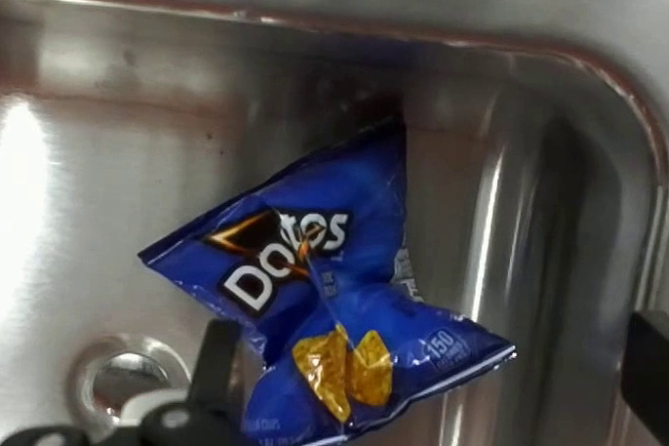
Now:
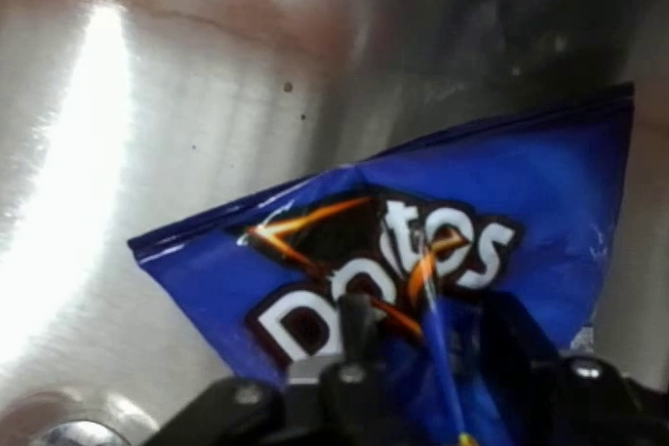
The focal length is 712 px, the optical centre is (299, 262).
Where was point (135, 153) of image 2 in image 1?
[125, 192]
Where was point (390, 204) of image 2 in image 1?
[281, 215]
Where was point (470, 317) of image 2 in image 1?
[335, 263]
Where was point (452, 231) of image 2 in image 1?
[315, 224]
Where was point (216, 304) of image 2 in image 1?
[198, 281]
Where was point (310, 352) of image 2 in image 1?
[255, 298]
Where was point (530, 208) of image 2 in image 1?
[353, 200]
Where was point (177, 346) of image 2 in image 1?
[173, 300]
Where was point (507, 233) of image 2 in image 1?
[344, 217]
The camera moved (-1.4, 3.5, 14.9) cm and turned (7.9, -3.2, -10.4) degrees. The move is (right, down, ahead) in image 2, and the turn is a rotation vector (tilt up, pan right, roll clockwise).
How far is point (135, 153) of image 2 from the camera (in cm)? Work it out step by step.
Match in image 1: (125, 192)
Lens distortion: small
Without the rotation = (125, 192) rotated by (-7.9, 3.2, 10.4) degrees = (174, 264)
Parallax in y = 264 - 153 = 111 px
Pixels from centre = 264 - 262 = 2 px
Depth = (focal length * move down - pixels from centre * move ahead) / parallax = (712 * 3.5 - 2 * 14.9) / 111 = (2492 - 29.8) / 111 = 2462.2 / 111 = 22.2 cm
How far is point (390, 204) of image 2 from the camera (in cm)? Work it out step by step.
Match in image 1: (281, 215)
Lens distortion: small
Without the rotation = (281, 215) rotated by (-7.9, 3.2, 10.4) degrees = (321, 314)
Parallax in y = 314 - 204 = 110 px
Pixels from centre = 314 - 262 = 52 px
Depth = (focal length * move down - pixels from centre * move ahead) / parallax = (712 * 3.5 - 52 * 14.9) / 110 = (2492 - 774.8) / 110 = 1717.2 / 110 = 15.6 cm
